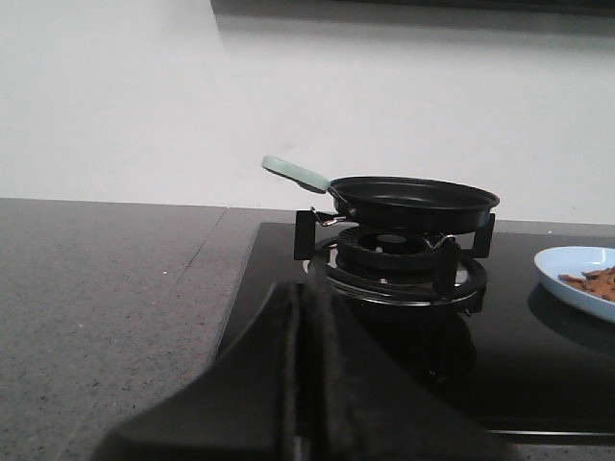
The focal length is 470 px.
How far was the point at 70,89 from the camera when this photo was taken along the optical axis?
70.4 centimetres

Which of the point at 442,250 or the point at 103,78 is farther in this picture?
the point at 103,78

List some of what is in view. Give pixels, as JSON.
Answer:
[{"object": "pan", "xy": [414, 200]}]

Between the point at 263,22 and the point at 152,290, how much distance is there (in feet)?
1.421

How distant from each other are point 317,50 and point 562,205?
18.05 inches

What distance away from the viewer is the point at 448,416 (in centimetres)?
6.4

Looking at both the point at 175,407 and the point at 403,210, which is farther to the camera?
the point at 403,210

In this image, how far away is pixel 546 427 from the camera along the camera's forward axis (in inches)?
10.36

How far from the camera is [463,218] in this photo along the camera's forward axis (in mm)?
400

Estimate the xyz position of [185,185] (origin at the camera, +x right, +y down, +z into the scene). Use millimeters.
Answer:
(-193, -37, 745)

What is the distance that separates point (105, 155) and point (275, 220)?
28.7cm

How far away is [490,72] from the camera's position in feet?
2.305

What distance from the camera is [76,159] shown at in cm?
73.2

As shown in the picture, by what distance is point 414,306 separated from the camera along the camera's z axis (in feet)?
1.329

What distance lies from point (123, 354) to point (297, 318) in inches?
10.06

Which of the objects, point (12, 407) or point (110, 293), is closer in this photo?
point (12, 407)

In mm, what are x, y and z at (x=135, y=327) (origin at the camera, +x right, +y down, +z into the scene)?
(-131, 90, 361)

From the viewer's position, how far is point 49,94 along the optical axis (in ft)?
2.313
